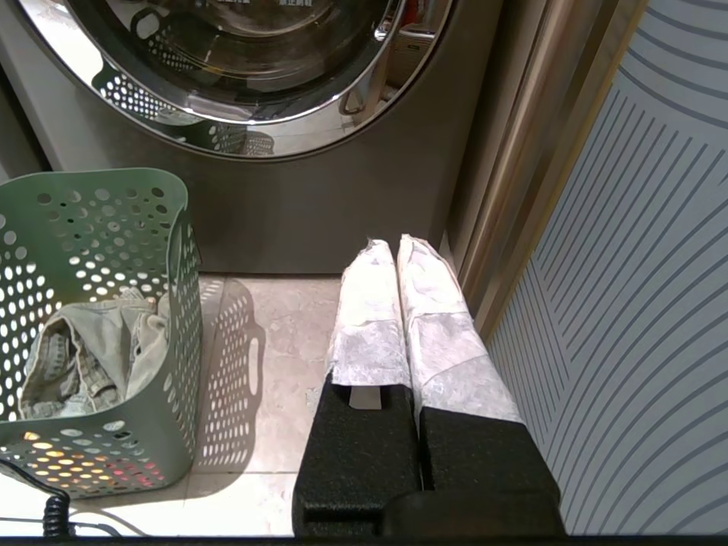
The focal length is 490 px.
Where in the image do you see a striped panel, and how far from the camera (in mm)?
(702, 265), 290 mm

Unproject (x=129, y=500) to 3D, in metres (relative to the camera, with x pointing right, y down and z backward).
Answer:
(-0.314, 0.303, -0.639)

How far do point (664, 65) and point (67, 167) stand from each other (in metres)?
0.708

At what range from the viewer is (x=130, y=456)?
0.555 m

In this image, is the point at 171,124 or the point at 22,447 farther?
the point at 171,124

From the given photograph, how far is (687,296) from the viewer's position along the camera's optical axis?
0.302m

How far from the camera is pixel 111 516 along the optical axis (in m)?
0.621

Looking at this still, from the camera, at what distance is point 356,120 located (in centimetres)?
63.1

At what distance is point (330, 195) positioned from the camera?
71.5 centimetres

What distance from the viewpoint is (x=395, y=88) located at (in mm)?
612

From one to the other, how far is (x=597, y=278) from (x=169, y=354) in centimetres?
43.8

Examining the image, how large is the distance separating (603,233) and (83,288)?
2.472 ft

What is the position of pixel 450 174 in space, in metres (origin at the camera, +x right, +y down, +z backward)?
(0.129, -0.148, -0.737)

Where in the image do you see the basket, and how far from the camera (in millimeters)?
[95,220], 712 millimeters

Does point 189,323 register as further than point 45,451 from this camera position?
Yes

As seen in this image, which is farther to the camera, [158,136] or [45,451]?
[158,136]

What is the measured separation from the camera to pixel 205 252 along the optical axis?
2.549 feet

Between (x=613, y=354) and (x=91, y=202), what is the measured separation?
68.4 centimetres

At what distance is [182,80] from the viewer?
0.590 metres
